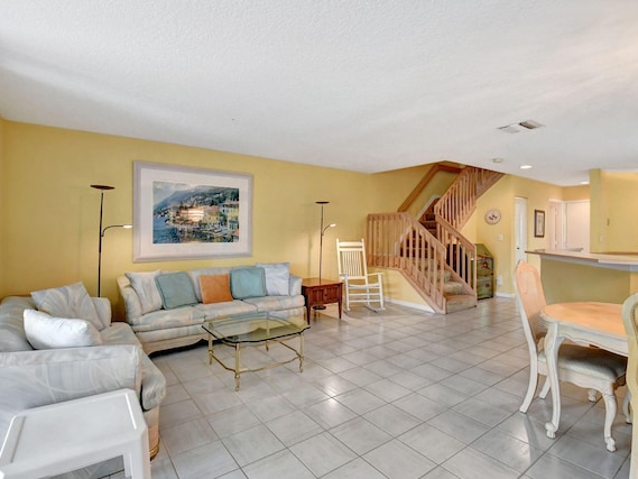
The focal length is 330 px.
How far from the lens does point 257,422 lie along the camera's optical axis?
2.33m

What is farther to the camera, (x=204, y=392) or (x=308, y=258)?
(x=308, y=258)

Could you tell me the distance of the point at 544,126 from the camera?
356 centimetres

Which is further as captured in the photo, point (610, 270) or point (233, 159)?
point (233, 159)

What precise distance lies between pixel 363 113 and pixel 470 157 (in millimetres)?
2573

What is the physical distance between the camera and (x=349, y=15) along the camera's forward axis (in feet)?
5.64

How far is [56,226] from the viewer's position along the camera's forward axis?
11.6 ft

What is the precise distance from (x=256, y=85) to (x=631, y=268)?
12.4ft

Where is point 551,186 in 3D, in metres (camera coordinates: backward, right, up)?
(-8.29, 5.62, 1.28)

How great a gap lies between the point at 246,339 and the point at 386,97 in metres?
2.42

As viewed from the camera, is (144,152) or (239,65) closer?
(239,65)

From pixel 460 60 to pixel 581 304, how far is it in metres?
2.17

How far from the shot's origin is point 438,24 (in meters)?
1.80

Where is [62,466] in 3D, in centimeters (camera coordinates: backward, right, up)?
(-119, -96, -85)

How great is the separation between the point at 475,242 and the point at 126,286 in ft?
22.2

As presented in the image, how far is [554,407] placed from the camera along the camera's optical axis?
7.62 ft

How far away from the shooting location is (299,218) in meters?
5.58

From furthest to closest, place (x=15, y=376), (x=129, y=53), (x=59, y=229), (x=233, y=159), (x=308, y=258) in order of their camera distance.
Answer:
1. (x=308, y=258)
2. (x=233, y=159)
3. (x=59, y=229)
4. (x=129, y=53)
5. (x=15, y=376)

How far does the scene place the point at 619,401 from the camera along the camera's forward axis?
2.84 m

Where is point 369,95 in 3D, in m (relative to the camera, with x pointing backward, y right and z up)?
(-2.76, 0.41, 1.19)

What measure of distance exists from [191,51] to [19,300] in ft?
8.37

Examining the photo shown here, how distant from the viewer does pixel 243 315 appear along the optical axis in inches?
148

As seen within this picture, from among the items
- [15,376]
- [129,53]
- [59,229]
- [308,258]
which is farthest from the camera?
[308,258]
